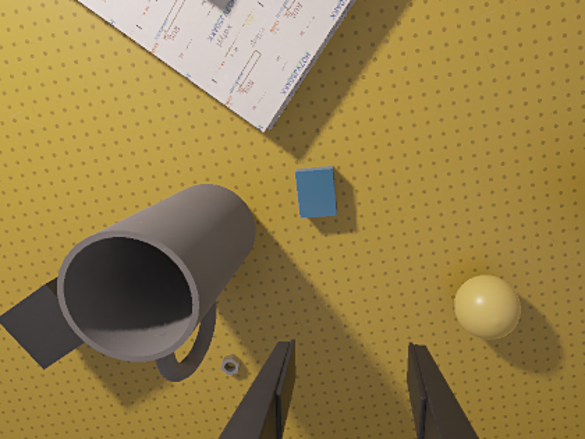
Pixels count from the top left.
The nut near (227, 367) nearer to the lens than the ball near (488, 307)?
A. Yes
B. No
B
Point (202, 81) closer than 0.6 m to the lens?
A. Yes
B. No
A
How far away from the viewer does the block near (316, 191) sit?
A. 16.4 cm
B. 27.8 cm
B
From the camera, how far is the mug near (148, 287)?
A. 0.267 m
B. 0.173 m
A
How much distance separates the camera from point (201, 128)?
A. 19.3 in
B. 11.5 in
B
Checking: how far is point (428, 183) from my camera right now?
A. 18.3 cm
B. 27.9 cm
B
